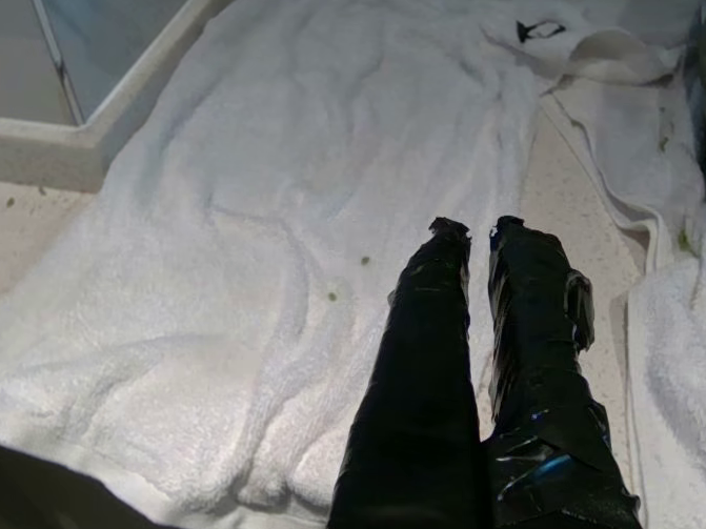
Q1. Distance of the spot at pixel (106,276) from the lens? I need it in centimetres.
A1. 41.9 cm.

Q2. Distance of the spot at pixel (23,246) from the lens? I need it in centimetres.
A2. 44.9 cm.

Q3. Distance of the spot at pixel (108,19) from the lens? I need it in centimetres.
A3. 48.8 cm.

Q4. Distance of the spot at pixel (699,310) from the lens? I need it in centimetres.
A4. 37.8 cm.

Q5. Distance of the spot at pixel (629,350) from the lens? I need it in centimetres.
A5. 37.3 cm.

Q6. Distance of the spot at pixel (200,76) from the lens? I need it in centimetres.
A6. 56.8 cm.

